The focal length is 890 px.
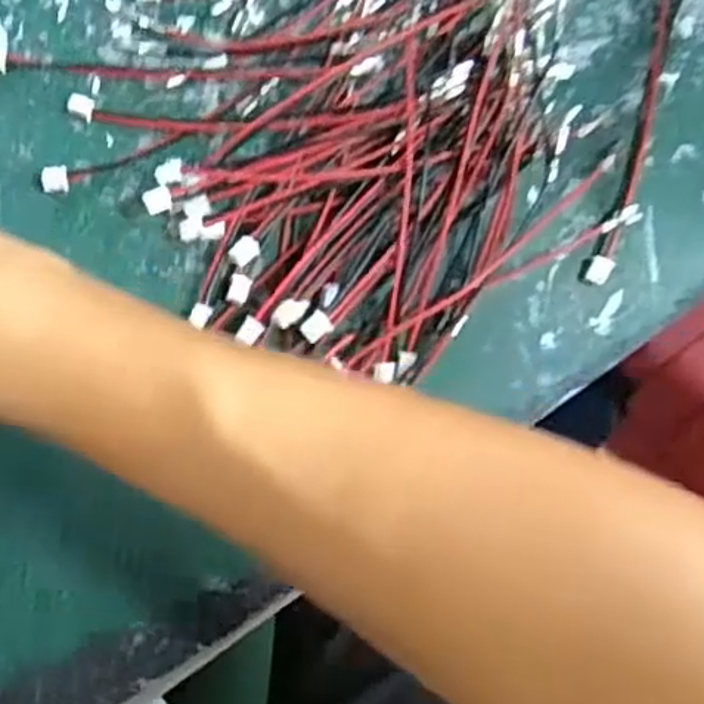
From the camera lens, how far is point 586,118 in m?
0.332

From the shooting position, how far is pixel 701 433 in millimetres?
863

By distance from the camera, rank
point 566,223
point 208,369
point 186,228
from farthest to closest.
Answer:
point 566,223 > point 186,228 > point 208,369

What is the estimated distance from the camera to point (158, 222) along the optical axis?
0.991 ft

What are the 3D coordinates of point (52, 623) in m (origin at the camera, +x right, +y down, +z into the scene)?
(-0.105, 0.095, 0.294)

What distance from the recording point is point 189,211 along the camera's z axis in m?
0.296

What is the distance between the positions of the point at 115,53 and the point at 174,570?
18.1 centimetres

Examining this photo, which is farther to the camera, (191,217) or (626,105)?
(626,105)

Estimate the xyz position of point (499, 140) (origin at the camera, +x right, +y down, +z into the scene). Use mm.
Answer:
(47, -71, 314)

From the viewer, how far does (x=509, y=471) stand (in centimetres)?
20.5

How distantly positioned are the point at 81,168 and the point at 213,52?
0.061 meters

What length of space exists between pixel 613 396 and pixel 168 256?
0.579m

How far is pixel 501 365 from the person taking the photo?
1.055 ft

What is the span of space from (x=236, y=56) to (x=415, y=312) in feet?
0.359

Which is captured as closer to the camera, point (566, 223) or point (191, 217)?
point (191, 217)

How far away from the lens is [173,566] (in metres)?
0.299

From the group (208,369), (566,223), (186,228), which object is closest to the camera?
(208,369)

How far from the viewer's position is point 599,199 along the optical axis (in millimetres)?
332

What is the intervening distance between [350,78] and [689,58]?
0.123 m

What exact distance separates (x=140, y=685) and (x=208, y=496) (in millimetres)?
137

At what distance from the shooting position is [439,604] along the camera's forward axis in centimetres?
19.7

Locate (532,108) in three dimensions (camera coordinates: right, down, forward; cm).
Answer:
(5.8, -8.1, 31.3)

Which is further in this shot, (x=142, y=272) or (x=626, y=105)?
(x=626, y=105)
